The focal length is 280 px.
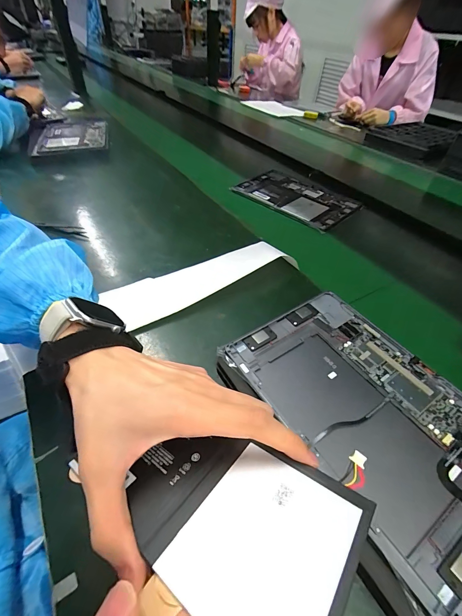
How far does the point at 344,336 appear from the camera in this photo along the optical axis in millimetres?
328

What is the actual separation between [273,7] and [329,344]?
220.6cm

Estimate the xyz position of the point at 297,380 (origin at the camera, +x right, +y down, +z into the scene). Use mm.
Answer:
(68, 75, 291)

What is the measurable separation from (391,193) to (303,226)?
459 millimetres

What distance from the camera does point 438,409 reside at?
0.267 m

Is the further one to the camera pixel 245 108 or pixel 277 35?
pixel 277 35

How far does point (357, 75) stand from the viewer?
5.134 feet

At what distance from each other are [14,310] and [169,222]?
15.17 inches

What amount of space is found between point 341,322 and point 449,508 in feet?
0.614

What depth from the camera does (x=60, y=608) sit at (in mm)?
197

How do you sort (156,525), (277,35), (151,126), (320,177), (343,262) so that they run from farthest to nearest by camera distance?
(277,35) > (151,126) > (320,177) > (343,262) > (156,525)

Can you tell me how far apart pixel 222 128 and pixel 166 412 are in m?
1.141

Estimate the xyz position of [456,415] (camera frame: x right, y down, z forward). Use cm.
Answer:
(21.0, 10.0, 26.5)

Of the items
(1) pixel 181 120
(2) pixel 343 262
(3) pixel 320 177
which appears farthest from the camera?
(1) pixel 181 120

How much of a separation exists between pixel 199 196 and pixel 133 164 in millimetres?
233

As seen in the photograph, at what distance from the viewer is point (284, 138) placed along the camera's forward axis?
1.066 metres

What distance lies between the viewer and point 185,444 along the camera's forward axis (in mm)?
193

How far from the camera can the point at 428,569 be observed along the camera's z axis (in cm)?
19.2

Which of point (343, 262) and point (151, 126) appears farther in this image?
point (151, 126)

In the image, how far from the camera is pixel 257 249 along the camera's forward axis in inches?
18.91

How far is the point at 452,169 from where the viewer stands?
871 mm

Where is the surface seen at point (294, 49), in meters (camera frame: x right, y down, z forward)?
(0.379, -1.534, 1.688)

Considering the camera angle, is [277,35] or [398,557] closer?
[398,557]
